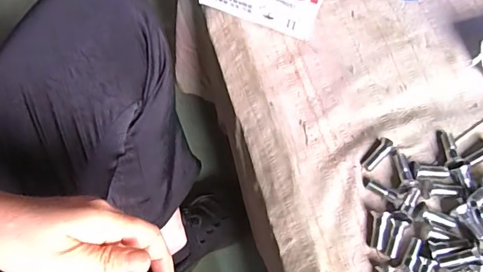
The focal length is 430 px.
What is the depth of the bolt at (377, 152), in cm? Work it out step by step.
Endpoints: (389, 139), (363, 170)
True size: about 4.0 cm
Size in pixels = sqrt((389 - 363)^2 + (170 - 139)^2) = 40 px
Depth = focal length * true size / size in pixels = 430 * 4.0 / 40 = 43.0 cm
